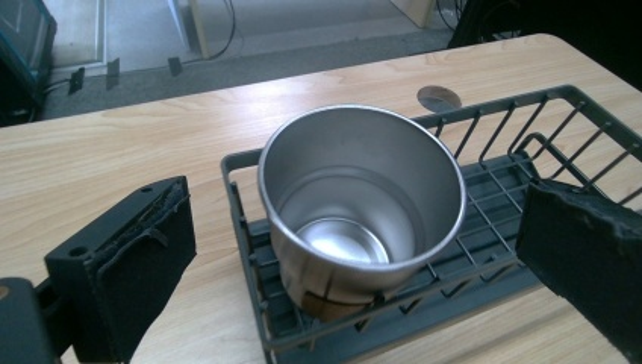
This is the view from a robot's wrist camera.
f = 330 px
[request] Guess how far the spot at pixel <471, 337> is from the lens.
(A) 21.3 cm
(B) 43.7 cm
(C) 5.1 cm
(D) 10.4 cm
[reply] (A) 21.3 cm
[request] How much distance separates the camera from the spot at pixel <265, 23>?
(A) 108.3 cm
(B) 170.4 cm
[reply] (B) 170.4 cm
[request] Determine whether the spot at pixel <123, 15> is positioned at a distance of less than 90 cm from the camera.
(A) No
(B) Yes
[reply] (A) No
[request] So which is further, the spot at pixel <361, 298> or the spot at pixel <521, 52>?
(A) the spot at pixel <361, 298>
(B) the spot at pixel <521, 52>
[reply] (B) the spot at pixel <521, 52>
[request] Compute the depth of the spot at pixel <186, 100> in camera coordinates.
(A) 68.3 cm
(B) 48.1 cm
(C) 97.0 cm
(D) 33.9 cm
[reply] (D) 33.9 cm
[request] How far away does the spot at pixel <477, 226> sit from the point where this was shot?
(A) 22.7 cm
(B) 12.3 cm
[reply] (A) 22.7 cm
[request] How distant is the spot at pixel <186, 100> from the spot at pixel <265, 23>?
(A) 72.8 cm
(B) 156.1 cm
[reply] (B) 156.1 cm
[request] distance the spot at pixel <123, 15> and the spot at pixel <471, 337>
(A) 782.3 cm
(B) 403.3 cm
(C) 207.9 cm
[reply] (C) 207.9 cm
